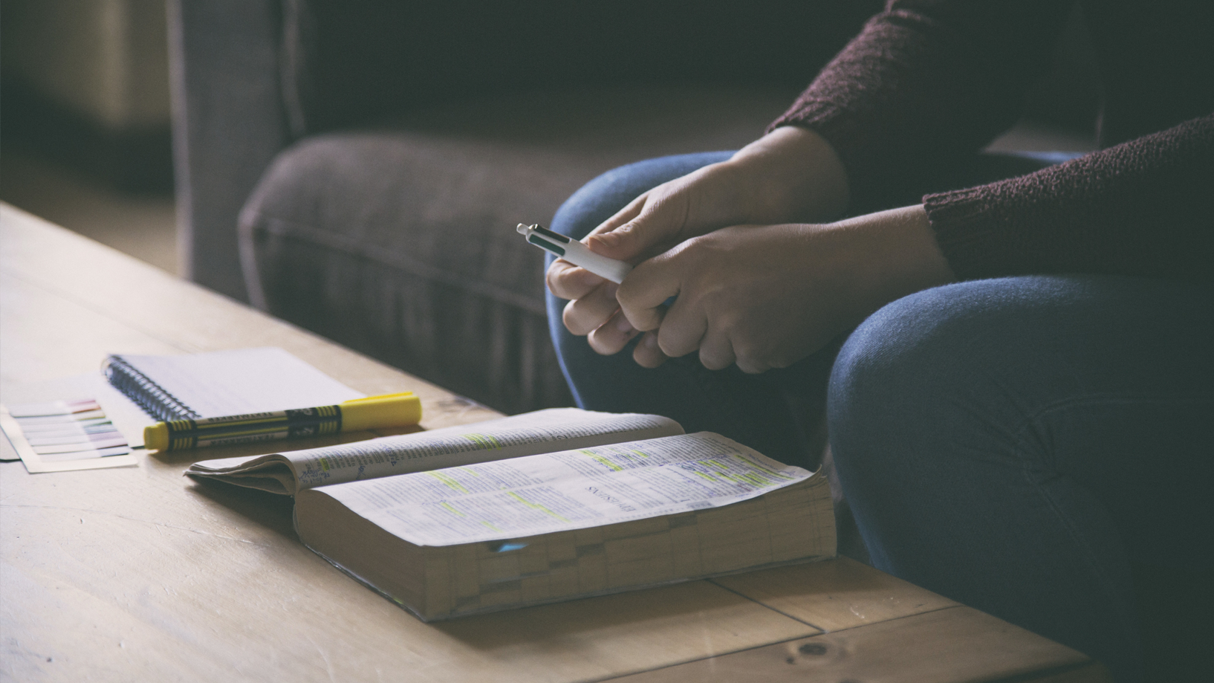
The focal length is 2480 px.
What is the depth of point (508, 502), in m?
1.15
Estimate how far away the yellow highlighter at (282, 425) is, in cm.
128.1
